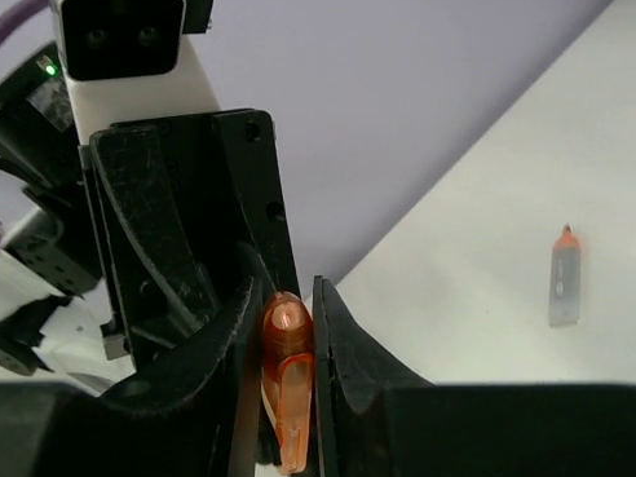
Is point (208, 45) located more distant from the camera compared to point (213, 281)? Return a boolean.
True
Which is farther out, point (42, 146) or point (570, 310)?
Point (570, 310).
Could you work out the distance between point (450, 150) and point (570, 310) in cm?
38 cm.
What's the range from the camera to point (450, 150) in cm?
73 cm.
Report the depth value at point (282, 105). I need it in cm.
67 cm.
